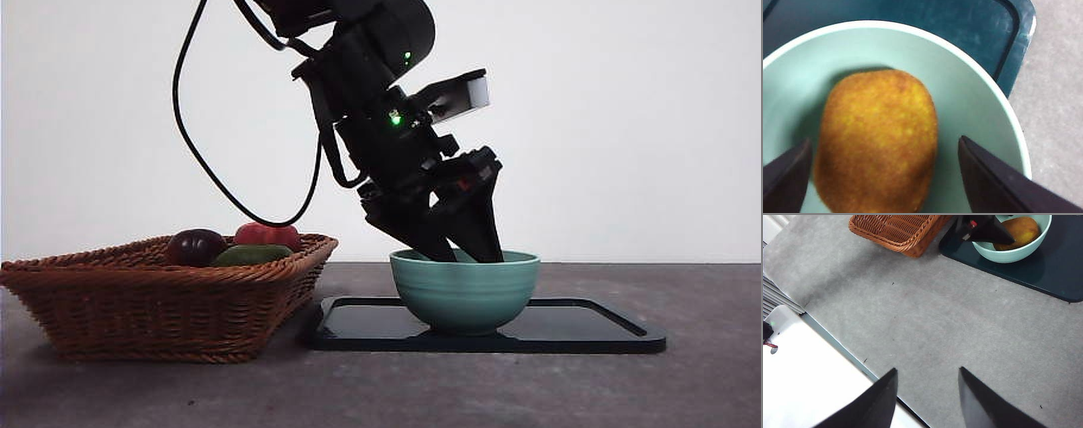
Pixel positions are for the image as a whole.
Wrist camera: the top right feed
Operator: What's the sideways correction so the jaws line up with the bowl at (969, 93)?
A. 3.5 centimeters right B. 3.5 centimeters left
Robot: A
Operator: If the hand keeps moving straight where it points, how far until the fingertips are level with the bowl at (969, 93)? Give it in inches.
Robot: 0.7 inches
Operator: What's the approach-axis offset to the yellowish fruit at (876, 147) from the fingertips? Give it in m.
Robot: 0.006 meters
